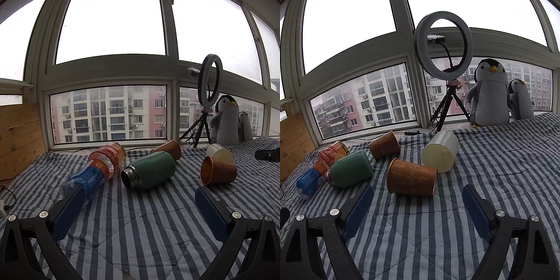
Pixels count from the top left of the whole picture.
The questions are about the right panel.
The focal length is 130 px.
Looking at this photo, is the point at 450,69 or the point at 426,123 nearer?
the point at 450,69

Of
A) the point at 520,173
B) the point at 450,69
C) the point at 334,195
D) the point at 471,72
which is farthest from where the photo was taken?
the point at 471,72

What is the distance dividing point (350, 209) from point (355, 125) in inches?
27.60

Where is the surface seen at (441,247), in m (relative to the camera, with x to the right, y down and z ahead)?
(0.033, 0.151, 0.141)

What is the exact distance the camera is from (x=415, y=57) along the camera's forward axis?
1.549ft

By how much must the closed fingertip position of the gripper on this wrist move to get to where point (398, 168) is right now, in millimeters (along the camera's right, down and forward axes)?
(-37, 5, 105)

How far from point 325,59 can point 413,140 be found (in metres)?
0.64

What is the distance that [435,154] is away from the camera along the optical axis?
27.5 cm

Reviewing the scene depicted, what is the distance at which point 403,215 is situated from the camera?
207 millimetres

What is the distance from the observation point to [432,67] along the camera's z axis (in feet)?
1.15

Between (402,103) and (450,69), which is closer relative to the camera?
(450,69)

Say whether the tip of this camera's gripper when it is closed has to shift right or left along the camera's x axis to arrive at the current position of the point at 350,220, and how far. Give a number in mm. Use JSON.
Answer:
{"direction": "left", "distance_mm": 40}

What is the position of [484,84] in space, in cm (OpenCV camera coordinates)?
(25.1, -21.9, 44.5)

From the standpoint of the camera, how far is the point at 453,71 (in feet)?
1.34

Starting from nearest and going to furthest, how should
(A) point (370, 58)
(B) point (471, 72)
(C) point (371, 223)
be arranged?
(C) point (371, 223)
(A) point (370, 58)
(B) point (471, 72)

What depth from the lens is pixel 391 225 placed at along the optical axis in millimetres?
189

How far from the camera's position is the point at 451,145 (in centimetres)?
28.5

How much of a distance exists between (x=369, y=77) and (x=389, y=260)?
673 millimetres

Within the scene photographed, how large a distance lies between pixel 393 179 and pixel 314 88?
2.268ft

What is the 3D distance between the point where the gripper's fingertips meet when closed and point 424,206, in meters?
0.12

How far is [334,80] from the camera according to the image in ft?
1.68

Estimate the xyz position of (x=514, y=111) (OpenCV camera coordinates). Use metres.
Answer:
(0.426, -0.137, 0.476)

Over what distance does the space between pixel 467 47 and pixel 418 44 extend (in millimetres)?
222

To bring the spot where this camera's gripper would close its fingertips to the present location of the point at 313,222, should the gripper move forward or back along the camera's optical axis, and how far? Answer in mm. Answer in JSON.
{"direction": "back", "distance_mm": 77}

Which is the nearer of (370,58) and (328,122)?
(370,58)

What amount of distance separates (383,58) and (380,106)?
0.25m

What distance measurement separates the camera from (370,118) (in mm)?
660
